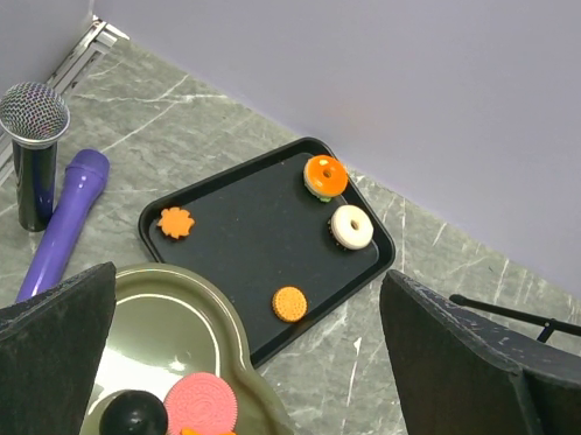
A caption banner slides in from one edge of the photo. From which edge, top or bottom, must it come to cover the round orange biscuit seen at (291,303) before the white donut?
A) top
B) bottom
B
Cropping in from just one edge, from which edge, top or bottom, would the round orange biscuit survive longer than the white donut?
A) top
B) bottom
A
